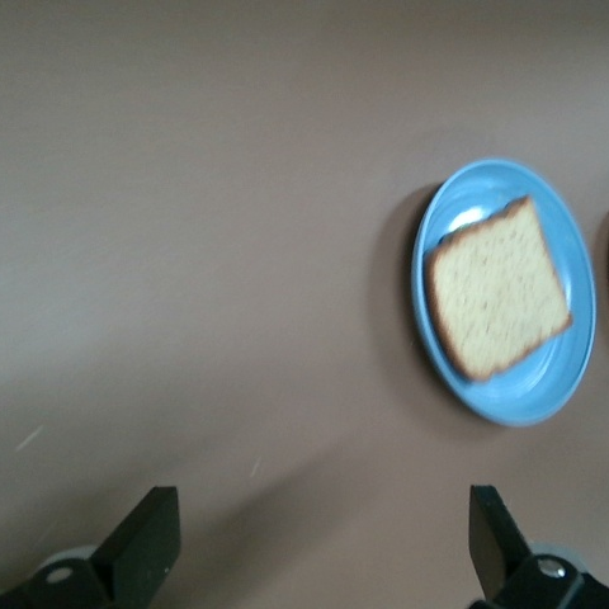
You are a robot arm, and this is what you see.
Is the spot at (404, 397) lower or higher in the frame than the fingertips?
The spot at (404, 397) is higher in the frame.
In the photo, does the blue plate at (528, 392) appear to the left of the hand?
No
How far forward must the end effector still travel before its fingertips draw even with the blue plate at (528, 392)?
Roughly 23.1 cm ahead of the tips.
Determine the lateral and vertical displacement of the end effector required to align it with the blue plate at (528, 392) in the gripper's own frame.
The gripper should go 14.8 cm to the right and 2.5 cm down.
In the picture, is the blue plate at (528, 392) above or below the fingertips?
In the picture, the blue plate at (528, 392) is above the fingertips.
